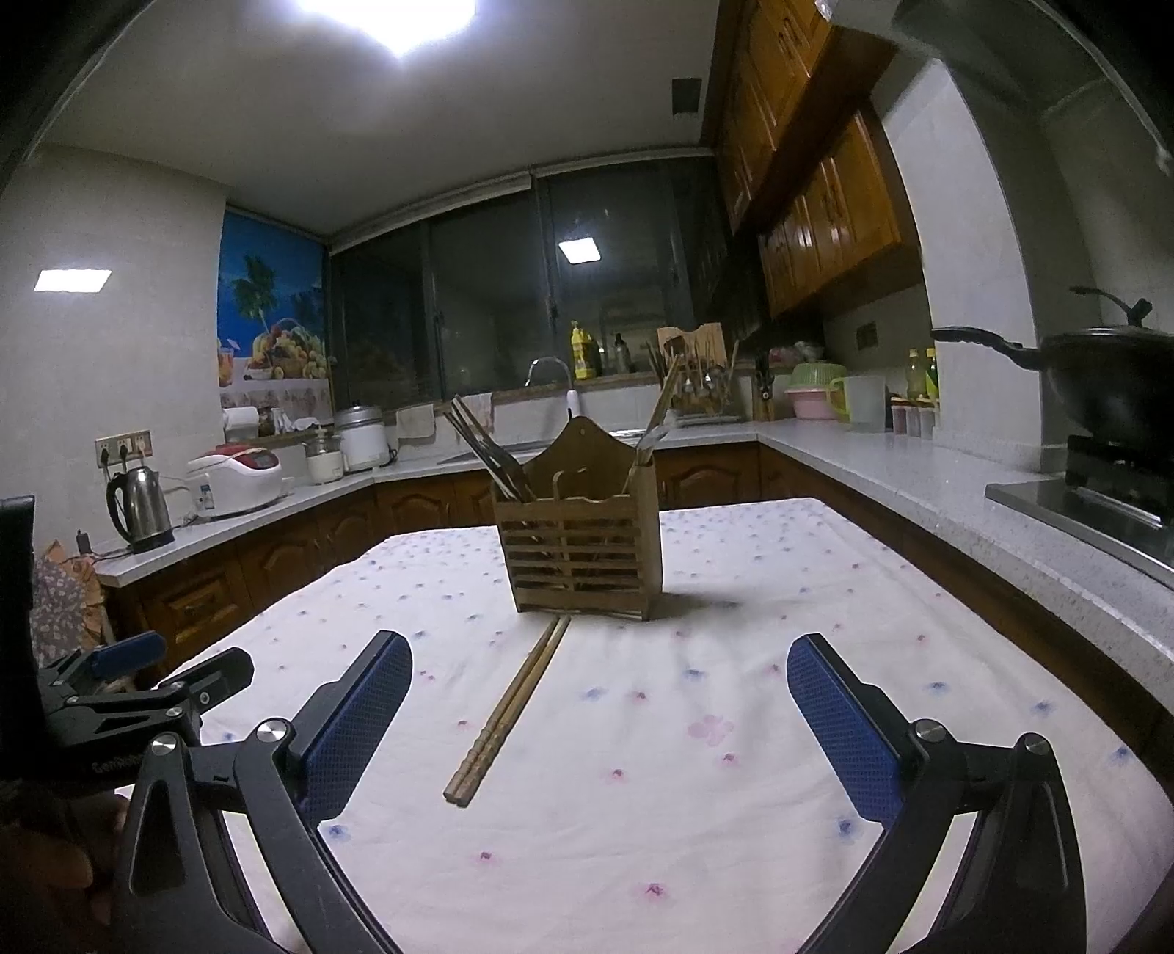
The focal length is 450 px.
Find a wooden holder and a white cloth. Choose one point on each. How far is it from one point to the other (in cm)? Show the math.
Wooden holder: pixel (580, 548), depth ~ 40.2 cm
White cloth: pixel (662, 800), depth ~ 19.3 cm
Offset in the image plane ~ 12.0 cm
Depth offset = 40.2 - 19.3 = 20.9 cm
Distance = sqrt(offset in the image plane**2 + depth offset**2) = sqrt(12.0**2 + 20.9**2) = 24.1 cm
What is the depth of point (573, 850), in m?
0.166
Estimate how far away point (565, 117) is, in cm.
145.4
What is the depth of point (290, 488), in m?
1.564
